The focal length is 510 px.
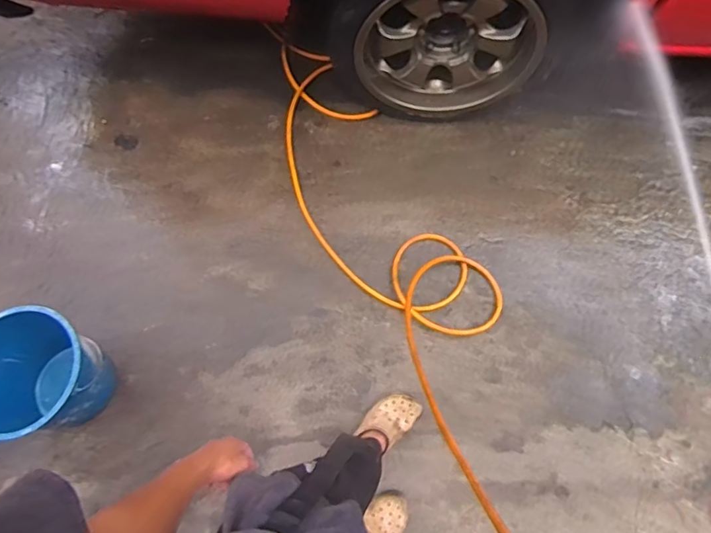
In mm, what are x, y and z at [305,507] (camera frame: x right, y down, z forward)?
(-57, 278, 587)

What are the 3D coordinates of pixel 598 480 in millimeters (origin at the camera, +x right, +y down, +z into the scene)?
(673, 592, 1416)

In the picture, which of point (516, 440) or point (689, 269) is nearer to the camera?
point (516, 440)

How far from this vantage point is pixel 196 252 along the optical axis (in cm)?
161.8

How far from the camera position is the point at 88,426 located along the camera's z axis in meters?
1.45

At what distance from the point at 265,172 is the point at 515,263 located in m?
0.87

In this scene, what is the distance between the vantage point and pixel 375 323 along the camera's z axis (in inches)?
60.06

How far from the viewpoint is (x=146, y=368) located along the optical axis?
1.50 meters

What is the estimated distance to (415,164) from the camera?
173.6 cm

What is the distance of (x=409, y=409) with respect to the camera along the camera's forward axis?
4.417 ft

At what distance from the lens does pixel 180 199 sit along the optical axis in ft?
5.59

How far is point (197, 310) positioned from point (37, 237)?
65.7 centimetres

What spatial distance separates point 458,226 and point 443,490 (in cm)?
79.1

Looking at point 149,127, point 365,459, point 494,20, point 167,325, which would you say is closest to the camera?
point 365,459

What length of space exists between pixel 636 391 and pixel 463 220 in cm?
71.8

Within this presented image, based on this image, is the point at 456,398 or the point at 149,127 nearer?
the point at 456,398

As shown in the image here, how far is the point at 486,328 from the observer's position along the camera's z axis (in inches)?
60.16

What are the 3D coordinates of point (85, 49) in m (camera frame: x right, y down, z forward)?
(-1.083, -0.871, 2.026)

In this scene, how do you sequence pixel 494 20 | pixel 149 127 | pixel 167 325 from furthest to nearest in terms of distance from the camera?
pixel 149 127, pixel 167 325, pixel 494 20

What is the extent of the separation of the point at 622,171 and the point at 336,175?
3.278ft

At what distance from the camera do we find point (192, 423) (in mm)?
1436

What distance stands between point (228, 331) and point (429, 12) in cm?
107.1
